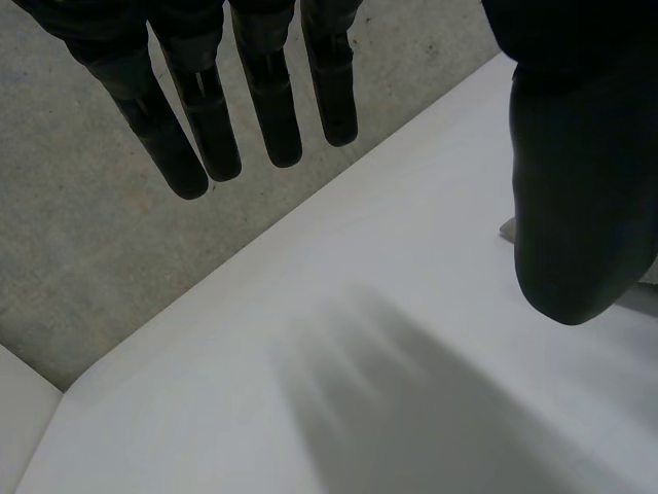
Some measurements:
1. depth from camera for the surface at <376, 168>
56 cm.
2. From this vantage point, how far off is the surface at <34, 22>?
48 cm.
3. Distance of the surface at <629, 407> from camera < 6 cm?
No.
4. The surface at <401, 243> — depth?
34 cm.
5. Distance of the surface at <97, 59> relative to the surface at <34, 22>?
54 cm.
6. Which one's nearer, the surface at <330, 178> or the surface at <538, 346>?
The surface at <538, 346>.
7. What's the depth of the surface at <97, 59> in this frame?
10 cm.
